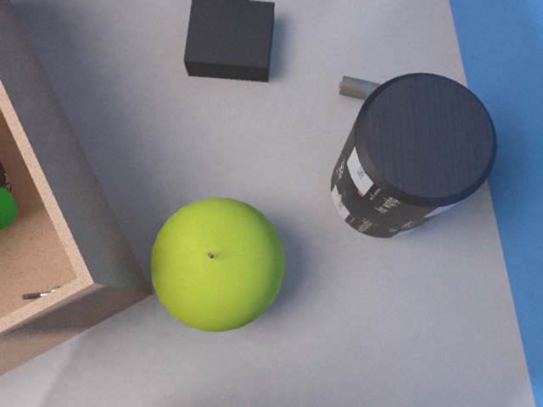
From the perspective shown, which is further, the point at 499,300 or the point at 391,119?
the point at 499,300

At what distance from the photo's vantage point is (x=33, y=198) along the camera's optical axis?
0.355 metres

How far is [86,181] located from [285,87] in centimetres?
16.1

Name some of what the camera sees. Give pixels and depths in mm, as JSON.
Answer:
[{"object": "can", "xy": [412, 154], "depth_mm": 252}]

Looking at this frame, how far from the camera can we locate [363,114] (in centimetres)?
25.8

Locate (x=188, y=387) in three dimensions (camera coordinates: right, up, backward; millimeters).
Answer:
(-55, -122, -330)

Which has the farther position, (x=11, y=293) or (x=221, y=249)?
(x=11, y=293)

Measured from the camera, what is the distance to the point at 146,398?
329mm

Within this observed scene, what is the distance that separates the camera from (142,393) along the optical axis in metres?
0.329

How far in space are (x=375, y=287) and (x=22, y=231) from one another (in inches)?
9.86

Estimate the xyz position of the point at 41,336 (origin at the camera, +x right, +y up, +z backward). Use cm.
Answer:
(-12.9, -7.4, -27.9)

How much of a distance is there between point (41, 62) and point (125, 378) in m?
0.244

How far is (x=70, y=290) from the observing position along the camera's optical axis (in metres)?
0.226

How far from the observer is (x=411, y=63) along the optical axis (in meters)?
0.384

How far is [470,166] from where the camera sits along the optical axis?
0.250 m

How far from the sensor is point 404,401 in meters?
0.329

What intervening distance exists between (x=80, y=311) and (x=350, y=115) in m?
0.231

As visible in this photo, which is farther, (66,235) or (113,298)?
(113,298)
